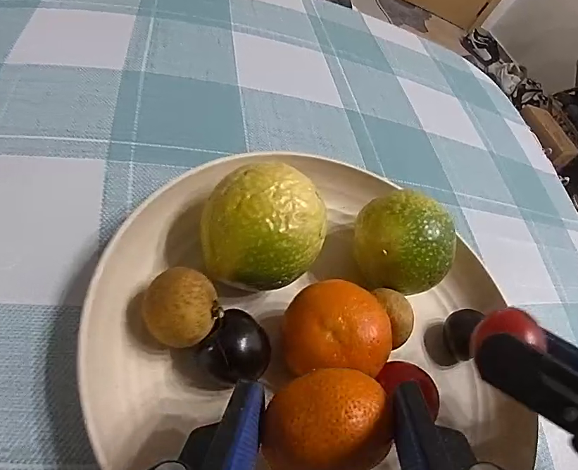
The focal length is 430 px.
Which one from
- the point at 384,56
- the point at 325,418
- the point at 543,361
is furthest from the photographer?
the point at 384,56

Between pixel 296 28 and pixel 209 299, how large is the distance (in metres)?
0.322

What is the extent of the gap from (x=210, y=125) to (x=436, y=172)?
0.183 m

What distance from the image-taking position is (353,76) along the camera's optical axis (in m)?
0.373

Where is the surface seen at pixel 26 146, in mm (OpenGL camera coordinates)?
(-144, 51, -202)

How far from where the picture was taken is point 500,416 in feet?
0.648

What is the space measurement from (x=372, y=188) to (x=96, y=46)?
21.8 centimetres

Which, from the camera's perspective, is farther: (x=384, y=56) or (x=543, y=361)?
(x=384, y=56)

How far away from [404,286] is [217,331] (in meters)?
0.093

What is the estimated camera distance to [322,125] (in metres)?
0.311

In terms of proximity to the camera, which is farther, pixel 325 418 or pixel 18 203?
pixel 18 203

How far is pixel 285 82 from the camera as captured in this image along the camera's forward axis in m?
0.324

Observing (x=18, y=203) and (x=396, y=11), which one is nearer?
(x=18, y=203)

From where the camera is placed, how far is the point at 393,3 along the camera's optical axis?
7.860 feet

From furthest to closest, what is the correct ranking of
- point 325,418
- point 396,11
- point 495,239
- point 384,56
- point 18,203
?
point 396,11 > point 384,56 > point 495,239 > point 18,203 > point 325,418

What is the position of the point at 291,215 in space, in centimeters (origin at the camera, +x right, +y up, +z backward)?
(0.1, 0.8, -17.1)

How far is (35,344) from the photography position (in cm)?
15.1

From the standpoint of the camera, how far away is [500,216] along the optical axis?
13.44 inches

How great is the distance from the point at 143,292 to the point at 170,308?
0.024 metres

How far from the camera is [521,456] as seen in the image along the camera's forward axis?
175 mm

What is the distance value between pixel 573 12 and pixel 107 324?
9.579 feet

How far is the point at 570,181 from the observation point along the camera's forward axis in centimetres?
161.2

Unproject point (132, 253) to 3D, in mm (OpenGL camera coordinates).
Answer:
(-63, -6, -168)
